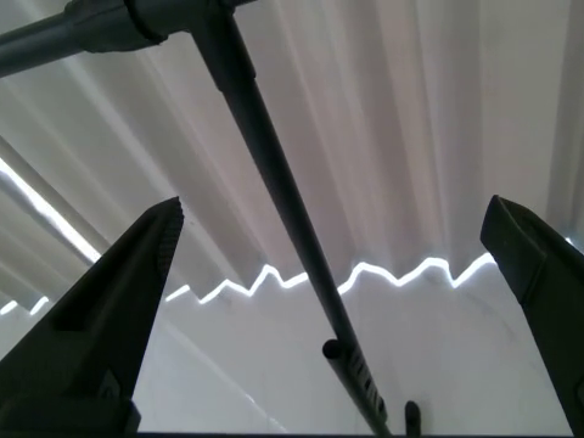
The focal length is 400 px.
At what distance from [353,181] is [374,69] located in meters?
0.341

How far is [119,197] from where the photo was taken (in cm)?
116.5

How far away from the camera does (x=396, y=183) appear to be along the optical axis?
106.8cm

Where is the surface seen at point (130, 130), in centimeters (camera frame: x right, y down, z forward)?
(-39.5, -21.6, 97.0)

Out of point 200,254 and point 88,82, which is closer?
point 88,82

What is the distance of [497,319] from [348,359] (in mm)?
895

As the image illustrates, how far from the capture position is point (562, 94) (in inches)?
31.97

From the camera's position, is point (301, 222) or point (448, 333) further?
point (448, 333)

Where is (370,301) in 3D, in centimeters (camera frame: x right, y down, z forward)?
(25.6, 27.0, 129.4)

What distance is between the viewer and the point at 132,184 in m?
1.121

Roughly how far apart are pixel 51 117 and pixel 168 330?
0.826 metres

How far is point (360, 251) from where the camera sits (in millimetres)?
1318

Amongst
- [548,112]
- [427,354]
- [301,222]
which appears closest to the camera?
[301,222]

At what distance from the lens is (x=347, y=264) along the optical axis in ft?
4.465

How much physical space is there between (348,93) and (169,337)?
1.062m

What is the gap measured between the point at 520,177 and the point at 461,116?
268 mm

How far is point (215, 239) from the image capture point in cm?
128.4

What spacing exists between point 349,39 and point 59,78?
633mm

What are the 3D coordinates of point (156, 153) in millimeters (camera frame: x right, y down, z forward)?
(-351, -169, 1024)

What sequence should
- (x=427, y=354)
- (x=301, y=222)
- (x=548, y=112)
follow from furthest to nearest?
(x=427, y=354) → (x=548, y=112) → (x=301, y=222)

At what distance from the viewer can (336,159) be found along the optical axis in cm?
103.2

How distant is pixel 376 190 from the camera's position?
109.7 centimetres

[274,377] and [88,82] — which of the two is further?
[274,377]
